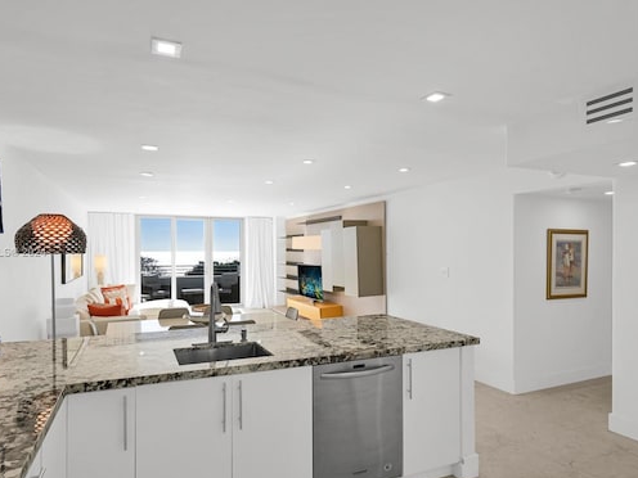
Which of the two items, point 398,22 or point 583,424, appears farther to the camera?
point 583,424

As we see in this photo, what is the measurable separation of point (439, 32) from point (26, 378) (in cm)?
230

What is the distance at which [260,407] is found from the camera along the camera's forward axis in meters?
2.03

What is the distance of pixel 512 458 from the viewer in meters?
2.94

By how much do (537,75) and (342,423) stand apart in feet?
6.71

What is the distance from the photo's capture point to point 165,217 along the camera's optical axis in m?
9.26

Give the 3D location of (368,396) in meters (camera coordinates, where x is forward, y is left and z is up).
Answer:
(2.31, -0.27, -0.89)

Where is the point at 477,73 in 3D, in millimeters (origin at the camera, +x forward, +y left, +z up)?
(2074, -763, 798)

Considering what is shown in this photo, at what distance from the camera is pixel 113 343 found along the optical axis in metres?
2.39

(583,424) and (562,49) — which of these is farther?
(583,424)

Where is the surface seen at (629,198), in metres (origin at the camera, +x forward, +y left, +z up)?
(3.45, -2.46, 0.32)

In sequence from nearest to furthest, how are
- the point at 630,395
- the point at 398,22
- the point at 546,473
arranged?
the point at 398,22, the point at 546,473, the point at 630,395

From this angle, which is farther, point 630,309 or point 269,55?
point 630,309

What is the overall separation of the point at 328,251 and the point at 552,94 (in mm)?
4991

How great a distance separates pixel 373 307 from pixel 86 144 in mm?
4691

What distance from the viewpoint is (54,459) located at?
4.85ft

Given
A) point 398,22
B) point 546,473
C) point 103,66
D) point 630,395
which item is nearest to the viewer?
point 398,22

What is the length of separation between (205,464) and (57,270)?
4.41 m

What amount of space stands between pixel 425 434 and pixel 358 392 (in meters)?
0.59

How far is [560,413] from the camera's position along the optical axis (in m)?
3.83

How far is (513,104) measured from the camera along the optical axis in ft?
8.20

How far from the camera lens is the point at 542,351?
4.50 meters

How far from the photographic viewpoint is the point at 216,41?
66.5 inches
